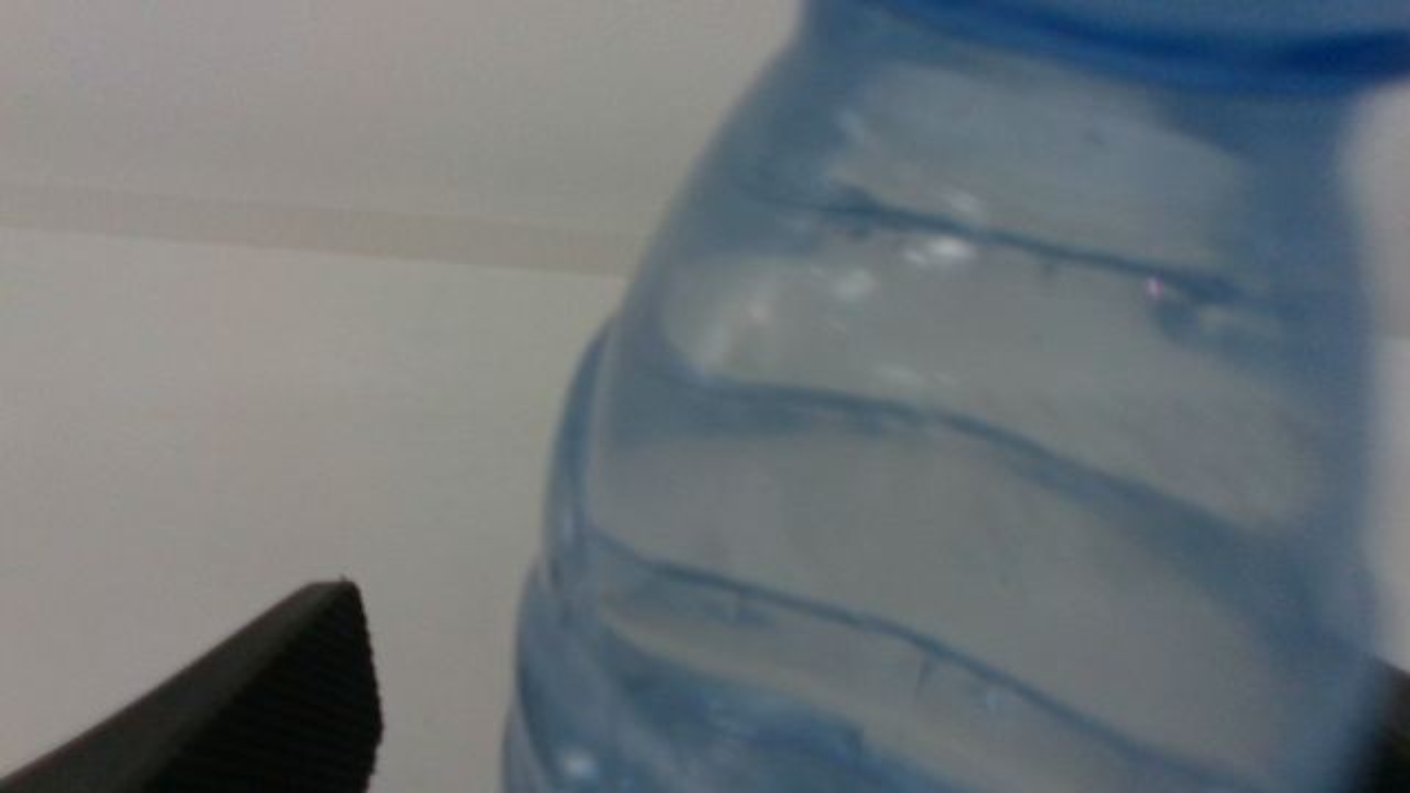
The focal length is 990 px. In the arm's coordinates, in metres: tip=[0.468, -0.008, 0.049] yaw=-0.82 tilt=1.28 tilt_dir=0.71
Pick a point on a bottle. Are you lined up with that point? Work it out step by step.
Bottle: at (844, 443)
Where the gripper would land, going straight down: below the image
Offset right in the image ≈ 0.040 m
Offset up in the image ≈ 0.128 m
Image right, in the arm's axes = (cos(yaw), sin(yaw)) = (cos(-0.82), sin(-0.82)) = (0.682, -0.731)
Image up, in the arm's axes = (-sin(yaw), cos(yaw)) = (0.731, 0.682)
Move = offset right × image right + offset up × image up = 0.040 × (0.682, -0.731) + 0.128 × (0.731, 0.682) = (0.121, 0.058) m
New position = tip + move = (0.468, -0.008) + (0.121, 0.058) = (0.589, 0.050) m
Length of the move = √(0.121² + 0.058²) = 0.134 m
Lined up (within 0.02 m)? 0.134 ≥ 0.02, so no
